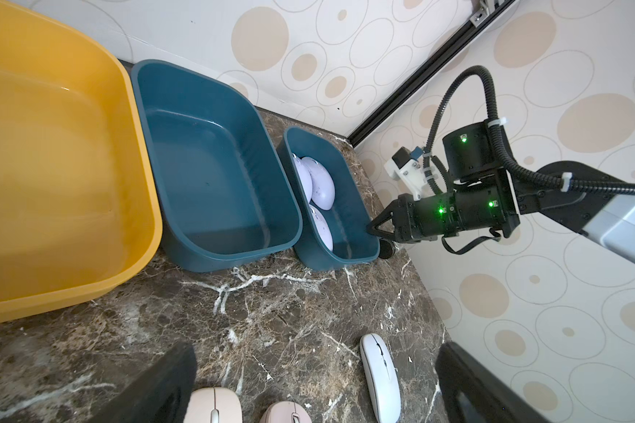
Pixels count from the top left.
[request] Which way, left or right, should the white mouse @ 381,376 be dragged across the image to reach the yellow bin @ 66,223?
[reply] Left
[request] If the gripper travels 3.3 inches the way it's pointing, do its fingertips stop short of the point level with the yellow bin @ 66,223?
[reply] Yes
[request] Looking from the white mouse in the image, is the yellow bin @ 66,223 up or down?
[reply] Up
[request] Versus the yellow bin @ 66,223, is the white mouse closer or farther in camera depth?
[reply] Farther
